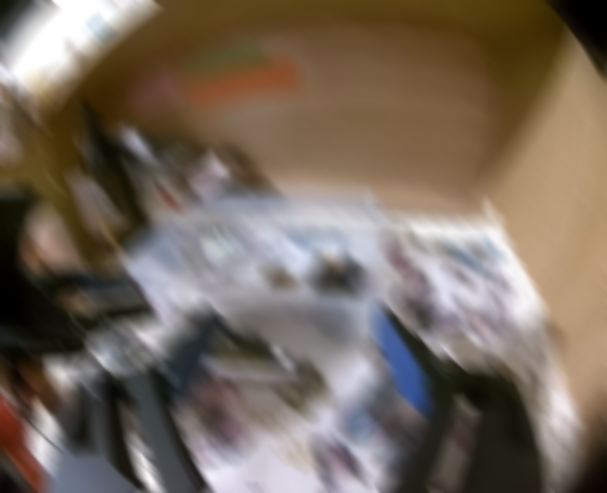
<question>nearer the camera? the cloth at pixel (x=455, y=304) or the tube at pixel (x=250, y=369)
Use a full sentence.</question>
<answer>When the cloth at pixel (x=455, y=304) and the tube at pixel (x=250, y=369) are compared by distance to the camera, the closer is the tube.</answer>
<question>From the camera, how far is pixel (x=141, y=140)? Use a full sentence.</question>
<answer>In camera coordinates, pixel (x=141, y=140) has a depth of 0.283 meters.</answer>
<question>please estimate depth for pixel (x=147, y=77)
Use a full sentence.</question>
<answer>Looking through the camera, pixel (x=147, y=77) is about 0.310 meters away.</answer>
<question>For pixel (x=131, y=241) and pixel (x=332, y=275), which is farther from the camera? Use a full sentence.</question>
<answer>Of pixel (x=131, y=241) and pixel (x=332, y=275), the camera is farther from pixel (x=131, y=241).</answer>
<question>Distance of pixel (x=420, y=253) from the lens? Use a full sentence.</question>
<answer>Pixel (x=420, y=253) is at a depth of 0.280 meters.</answer>
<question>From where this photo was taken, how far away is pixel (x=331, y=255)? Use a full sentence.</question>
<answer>By my estimate, pixel (x=331, y=255) is 0.277 meters from the camera.</answer>
